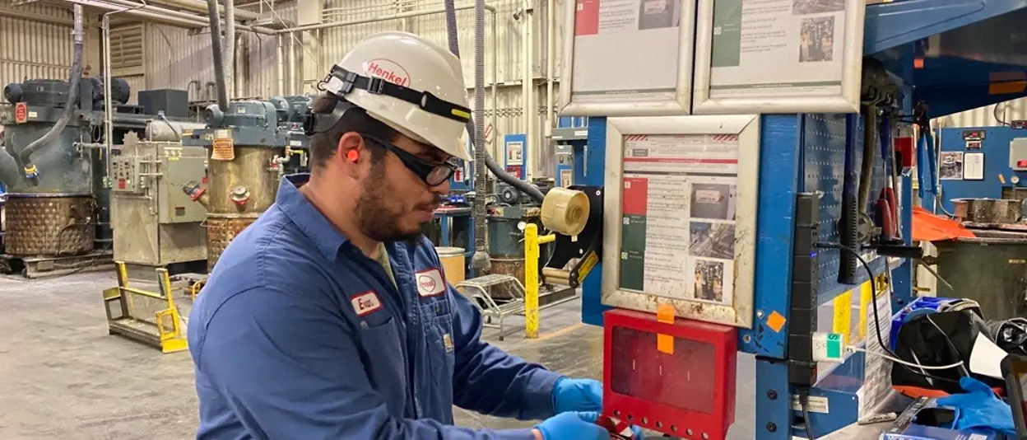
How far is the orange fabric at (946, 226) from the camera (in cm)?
278.7
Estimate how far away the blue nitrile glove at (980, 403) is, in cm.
190.4
